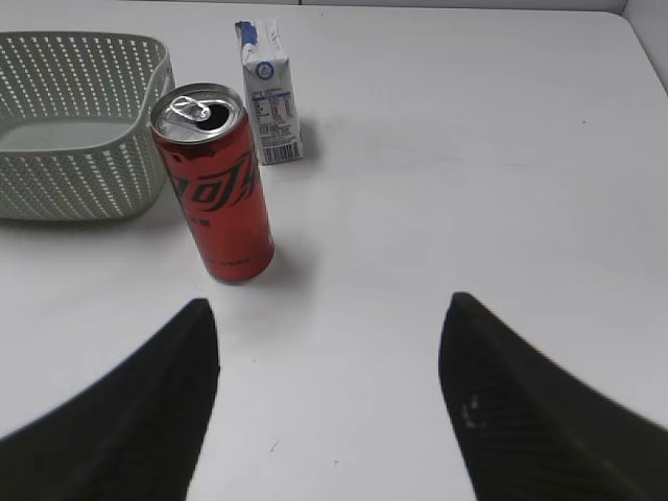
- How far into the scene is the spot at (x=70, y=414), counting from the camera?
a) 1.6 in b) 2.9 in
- b)
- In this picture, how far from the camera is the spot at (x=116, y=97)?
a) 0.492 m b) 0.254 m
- a)
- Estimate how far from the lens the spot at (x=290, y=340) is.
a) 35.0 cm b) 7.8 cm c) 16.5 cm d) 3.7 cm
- a)
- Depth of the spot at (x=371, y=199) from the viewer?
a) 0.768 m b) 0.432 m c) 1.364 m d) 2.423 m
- b)
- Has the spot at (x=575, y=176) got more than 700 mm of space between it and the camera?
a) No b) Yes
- a)
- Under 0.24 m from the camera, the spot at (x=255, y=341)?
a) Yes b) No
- b)
